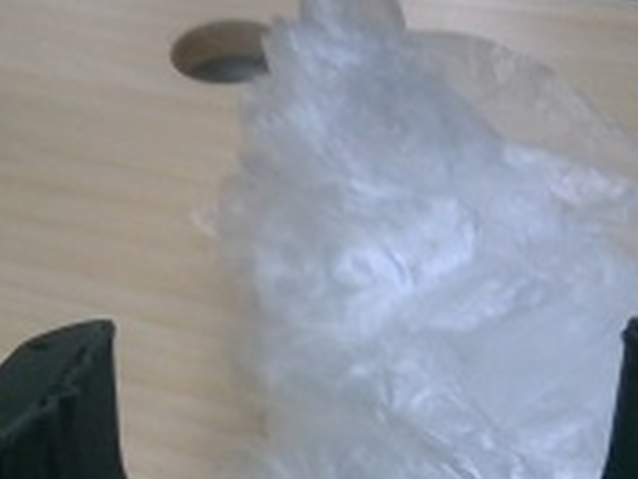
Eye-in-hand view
Give the depth of the spot at pixel (x=237, y=324) relative to the camera.
=> 23.5 centimetres
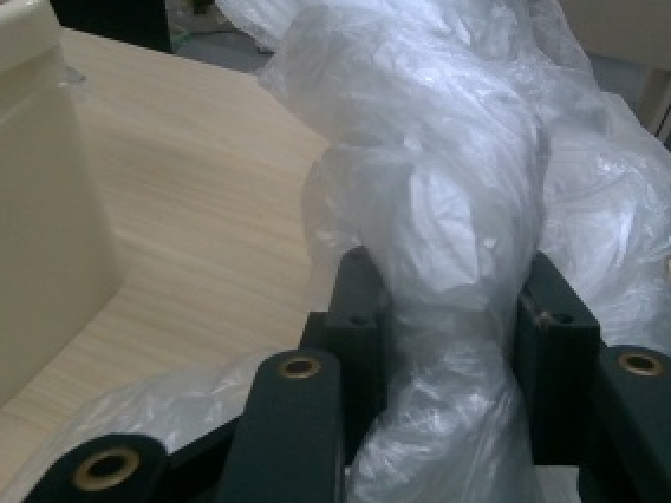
Give the depth of the spot at pixel (x=291, y=379) relative to the camera.
=> 6.8 centimetres
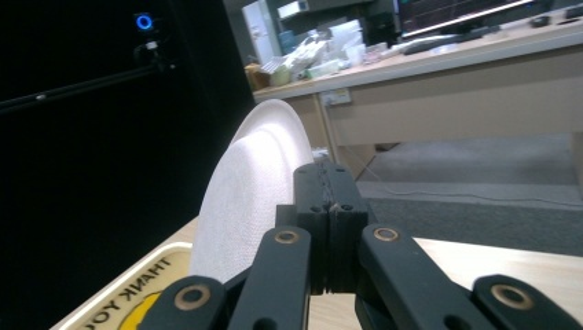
Give the depth of the spot at pixel (x=59, y=140) relative to the camera.
=> 111.3 centimetres
